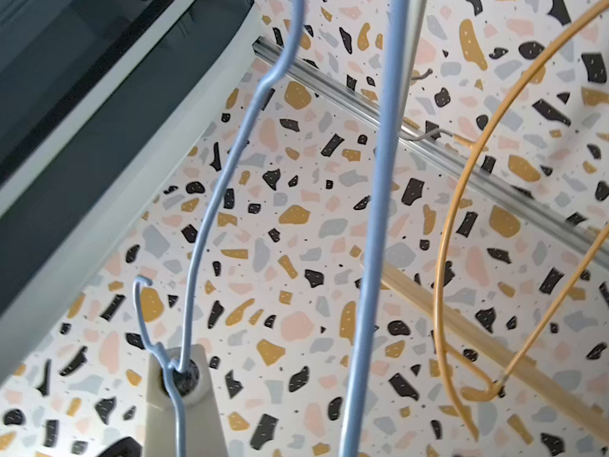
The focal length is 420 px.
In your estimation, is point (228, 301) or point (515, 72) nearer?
point (515, 72)

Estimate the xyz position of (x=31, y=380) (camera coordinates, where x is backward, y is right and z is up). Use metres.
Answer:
(-0.857, -0.488, -0.263)

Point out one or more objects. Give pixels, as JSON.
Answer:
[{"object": "orange hanger", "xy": [440, 273]}, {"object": "blue wire hanger", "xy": [369, 260]}]

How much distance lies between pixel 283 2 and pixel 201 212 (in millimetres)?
413

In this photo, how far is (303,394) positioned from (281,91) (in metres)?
0.588

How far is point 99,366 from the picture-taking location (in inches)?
33.30

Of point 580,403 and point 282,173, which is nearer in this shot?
point 580,403

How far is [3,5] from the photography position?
1987 millimetres

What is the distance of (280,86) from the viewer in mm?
942

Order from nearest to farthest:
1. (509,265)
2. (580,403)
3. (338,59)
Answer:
(580,403) < (509,265) < (338,59)

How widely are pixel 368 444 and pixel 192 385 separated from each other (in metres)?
0.542

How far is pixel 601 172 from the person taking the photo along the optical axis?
567mm

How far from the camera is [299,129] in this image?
0.907 meters

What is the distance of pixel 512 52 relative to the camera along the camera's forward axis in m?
0.527

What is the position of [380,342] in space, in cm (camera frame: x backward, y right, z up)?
(-75.0, 14.5, -19.7)

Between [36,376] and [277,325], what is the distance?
450mm

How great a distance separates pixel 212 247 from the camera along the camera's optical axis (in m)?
0.877

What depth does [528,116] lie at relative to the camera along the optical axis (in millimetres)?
589
